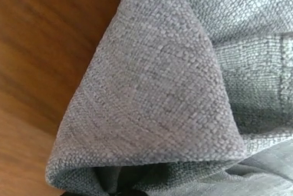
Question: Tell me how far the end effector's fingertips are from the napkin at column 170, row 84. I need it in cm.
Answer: 8.0 cm away.

